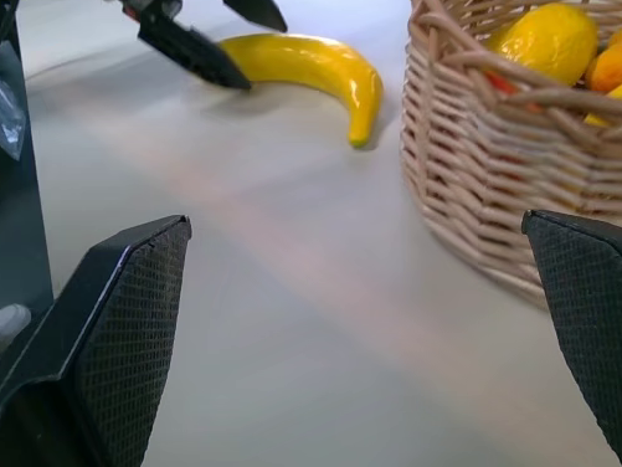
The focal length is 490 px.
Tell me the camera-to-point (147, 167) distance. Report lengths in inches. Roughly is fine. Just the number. 12
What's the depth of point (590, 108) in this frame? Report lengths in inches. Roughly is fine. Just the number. 6
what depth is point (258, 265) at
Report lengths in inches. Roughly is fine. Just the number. 9
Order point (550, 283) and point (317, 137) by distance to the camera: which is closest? point (550, 283)
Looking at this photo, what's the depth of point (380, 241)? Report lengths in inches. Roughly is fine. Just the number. 9
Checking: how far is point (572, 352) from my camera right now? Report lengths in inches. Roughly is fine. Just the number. 3
